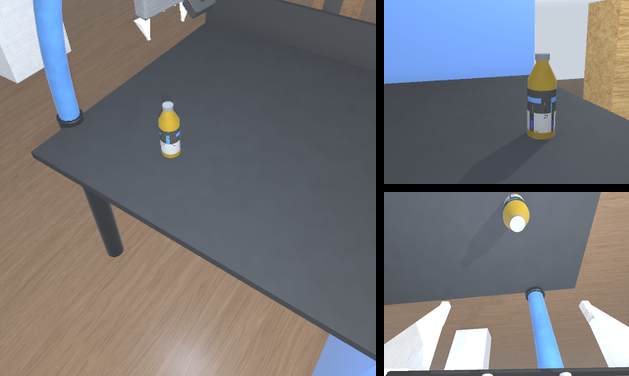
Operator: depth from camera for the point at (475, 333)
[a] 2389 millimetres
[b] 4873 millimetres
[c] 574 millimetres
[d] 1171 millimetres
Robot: a
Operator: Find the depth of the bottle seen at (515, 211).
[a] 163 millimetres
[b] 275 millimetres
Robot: b
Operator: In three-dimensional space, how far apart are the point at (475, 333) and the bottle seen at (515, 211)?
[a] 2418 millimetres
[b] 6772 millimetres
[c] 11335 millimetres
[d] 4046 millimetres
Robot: a
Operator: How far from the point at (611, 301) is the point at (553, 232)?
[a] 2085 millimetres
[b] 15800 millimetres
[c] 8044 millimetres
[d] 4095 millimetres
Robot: a
